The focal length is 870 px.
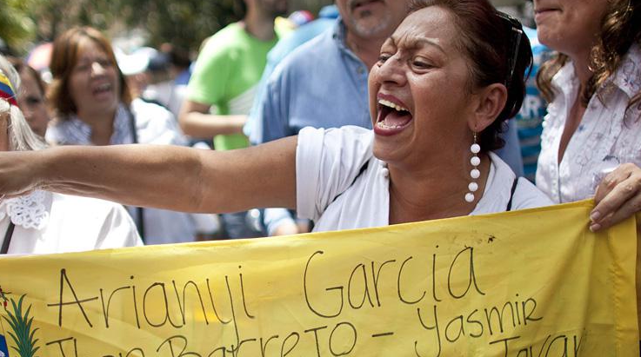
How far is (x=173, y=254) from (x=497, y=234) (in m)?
0.85

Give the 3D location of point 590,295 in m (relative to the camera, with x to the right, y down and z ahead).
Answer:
(0.72, 0.31, 2.34)

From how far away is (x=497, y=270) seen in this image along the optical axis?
2.30 metres

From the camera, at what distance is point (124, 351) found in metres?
2.16

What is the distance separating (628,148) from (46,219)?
1726mm

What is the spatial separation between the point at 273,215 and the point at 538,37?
1.88 metres

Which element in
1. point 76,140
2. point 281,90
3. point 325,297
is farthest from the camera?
point 76,140

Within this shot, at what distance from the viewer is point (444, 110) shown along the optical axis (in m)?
2.41

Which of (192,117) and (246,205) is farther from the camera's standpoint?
(192,117)

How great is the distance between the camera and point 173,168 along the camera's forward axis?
2397 millimetres

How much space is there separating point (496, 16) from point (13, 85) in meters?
1.57

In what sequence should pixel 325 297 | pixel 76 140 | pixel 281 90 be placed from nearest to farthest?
pixel 325 297
pixel 281 90
pixel 76 140

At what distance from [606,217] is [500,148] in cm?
42

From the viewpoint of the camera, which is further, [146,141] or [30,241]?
[146,141]

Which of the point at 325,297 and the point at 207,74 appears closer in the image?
the point at 325,297

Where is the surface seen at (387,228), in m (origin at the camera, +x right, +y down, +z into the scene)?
(0.17, 0.13, 2.26)

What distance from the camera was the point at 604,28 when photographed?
260cm

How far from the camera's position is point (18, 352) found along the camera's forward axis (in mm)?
2157

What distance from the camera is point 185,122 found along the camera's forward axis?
218 inches

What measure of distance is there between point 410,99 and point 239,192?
546 millimetres

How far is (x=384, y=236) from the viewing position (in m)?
2.26

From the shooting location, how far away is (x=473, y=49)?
2.45 metres

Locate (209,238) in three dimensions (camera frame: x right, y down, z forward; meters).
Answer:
(-0.84, 0.45, 6.55)
